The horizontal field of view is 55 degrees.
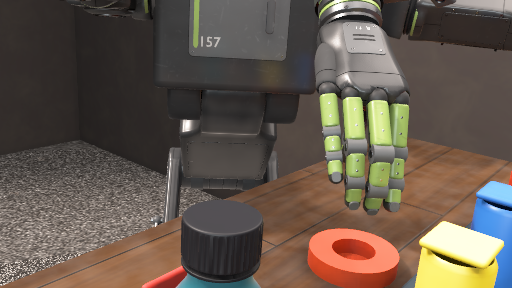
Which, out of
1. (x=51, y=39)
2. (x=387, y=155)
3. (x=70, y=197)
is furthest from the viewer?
(x=51, y=39)

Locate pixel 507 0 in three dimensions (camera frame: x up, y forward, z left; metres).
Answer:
(0.228, 0.781, -0.400)

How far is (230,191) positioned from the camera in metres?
2.52

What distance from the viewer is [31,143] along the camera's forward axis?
3.13m

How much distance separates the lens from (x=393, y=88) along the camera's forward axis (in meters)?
0.40

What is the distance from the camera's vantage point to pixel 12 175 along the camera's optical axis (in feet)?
8.87

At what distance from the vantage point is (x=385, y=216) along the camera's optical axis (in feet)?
2.04

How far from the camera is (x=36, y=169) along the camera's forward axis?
2809mm

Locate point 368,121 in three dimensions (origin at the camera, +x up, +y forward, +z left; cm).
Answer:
(1.8, 39.5, -9.0)

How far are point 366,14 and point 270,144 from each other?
2.088 ft

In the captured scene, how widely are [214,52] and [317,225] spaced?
0.37m

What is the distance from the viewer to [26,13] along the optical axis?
9.560 feet

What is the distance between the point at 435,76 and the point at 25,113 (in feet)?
8.04

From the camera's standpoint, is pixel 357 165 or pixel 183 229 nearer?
pixel 183 229

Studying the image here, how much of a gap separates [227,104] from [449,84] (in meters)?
1.10

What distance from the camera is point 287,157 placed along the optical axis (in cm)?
223.3

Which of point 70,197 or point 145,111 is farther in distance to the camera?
point 145,111

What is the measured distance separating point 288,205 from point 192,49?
0.33 metres

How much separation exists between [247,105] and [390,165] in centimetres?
53.3

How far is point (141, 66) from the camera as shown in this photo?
279.8 cm

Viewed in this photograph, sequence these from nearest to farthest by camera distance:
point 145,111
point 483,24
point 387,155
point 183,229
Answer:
point 183,229 → point 387,155 → point 483,24 → point 145,111

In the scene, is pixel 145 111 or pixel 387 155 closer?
pixel 387 155

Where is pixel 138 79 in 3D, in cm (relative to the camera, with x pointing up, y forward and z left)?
(37.3, 283.8, 67.9)
